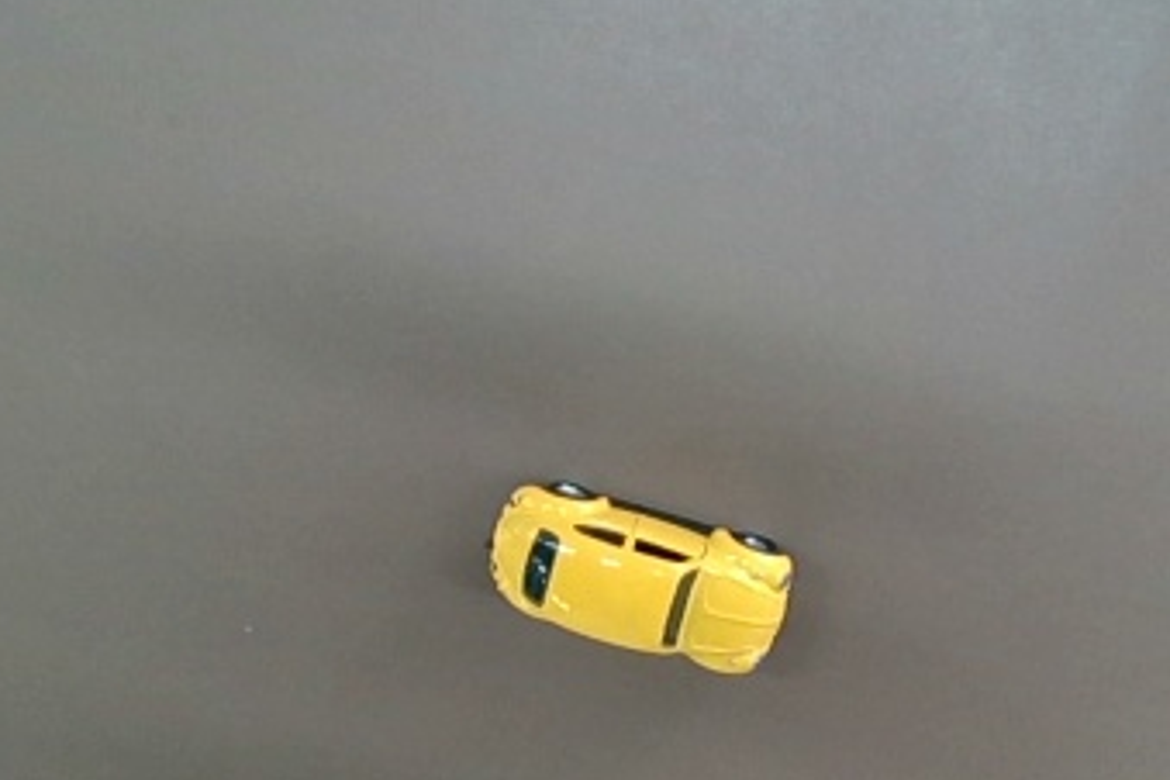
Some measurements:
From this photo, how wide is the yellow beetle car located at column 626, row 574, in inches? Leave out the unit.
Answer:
1.8
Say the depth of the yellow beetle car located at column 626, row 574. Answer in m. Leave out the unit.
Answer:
0.452
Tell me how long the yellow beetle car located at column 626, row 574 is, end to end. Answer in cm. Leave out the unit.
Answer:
10.4
